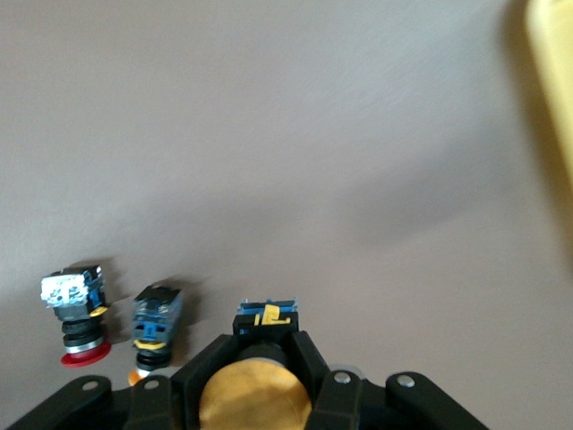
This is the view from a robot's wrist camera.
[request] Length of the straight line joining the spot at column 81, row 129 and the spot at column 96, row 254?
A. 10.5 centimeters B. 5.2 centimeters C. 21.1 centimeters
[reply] A.
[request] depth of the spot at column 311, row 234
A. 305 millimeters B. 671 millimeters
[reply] A.
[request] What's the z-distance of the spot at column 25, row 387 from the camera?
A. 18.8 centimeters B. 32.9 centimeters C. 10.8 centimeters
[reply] B.
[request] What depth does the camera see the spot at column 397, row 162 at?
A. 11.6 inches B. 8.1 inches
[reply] A.
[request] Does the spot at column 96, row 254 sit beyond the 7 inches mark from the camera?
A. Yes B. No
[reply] A.
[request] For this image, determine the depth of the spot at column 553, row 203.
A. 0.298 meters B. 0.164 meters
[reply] A.
